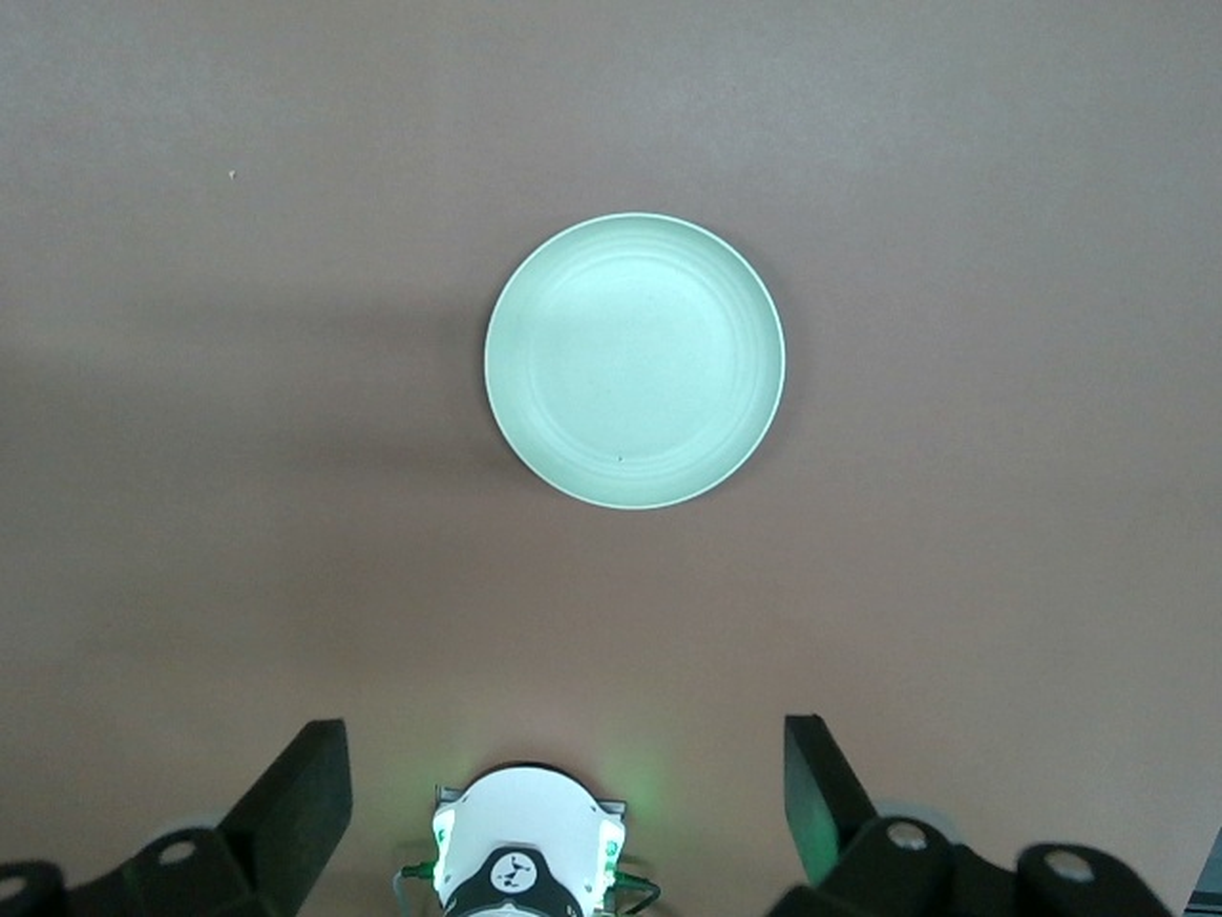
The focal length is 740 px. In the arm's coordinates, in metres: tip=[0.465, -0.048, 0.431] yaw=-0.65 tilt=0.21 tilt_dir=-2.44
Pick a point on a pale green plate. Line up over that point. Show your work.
Pale green plate: pixel (634, 354)
Spot straight below the gripper: (620, 360)
Offset right in the image ≈ 0.011 m
Offset up in the image ≈ 0.005 m
Image right, in the arm's axes = (cos(yaw), sin(yaw)) = (cos(-0.65), sin(-0.65)) = (0.796, -0.605)
Image up, in the arm's axes = (-sin(yaw), cos(yaw)) = (0.605, 0.796)
Move = offset right × image right + offset up × image up = 0.011 × (0.796, -0.605) + 0.005 × (0.605, 0.796) = (0.012, -0.003) m
Goal = tip + move = (0.465, -0.048) + (0.012, -0.003) = (0.477, -0.051) m
Distance to move = √(0.012² + (-0.003)²) = 0.012 m
Lined up before the move (within 0.02 m)? 0.012 < 0.02, so yes
